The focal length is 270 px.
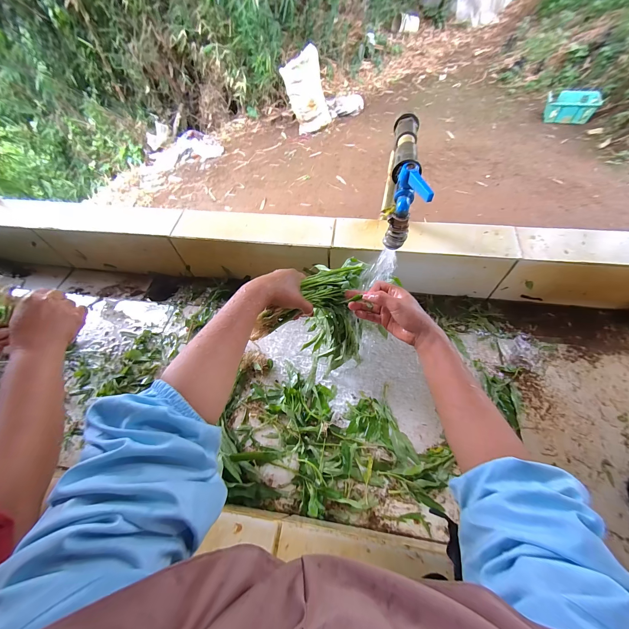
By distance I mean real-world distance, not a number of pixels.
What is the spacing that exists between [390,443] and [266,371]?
0.289 m

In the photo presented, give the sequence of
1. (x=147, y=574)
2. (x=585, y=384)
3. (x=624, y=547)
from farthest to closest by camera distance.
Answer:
(x=585, y=384) → (x=624, y=547) → (x=147, y=574)

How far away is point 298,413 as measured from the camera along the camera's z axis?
0.540m

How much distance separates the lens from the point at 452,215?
6.699 feet

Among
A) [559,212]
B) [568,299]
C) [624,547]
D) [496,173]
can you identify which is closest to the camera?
[624,547]

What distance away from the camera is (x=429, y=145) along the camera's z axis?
7.610 ft

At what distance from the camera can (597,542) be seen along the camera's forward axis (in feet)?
0.703

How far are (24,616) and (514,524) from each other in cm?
34.2

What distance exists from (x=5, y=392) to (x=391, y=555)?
52.6 cm

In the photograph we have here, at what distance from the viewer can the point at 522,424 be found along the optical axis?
0.511 metres

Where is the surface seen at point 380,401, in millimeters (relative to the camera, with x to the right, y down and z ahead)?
(134, 177, 550)

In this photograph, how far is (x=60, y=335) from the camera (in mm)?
401

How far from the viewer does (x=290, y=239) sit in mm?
620

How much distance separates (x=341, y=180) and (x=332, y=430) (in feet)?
7.544

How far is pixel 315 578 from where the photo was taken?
21.7 cm

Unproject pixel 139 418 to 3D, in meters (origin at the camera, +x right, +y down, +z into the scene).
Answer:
(-0.148, 0.088, 0.229)

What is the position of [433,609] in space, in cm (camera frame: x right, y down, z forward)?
(8.5, 21.1, 19.4)

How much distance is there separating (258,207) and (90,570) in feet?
7.765

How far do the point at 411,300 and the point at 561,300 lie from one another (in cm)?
47.7

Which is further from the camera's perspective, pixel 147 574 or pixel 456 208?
pixel 456 208

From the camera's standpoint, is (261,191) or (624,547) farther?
(261,191)

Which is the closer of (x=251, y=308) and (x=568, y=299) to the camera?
(x=251, y=308)

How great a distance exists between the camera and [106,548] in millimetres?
168
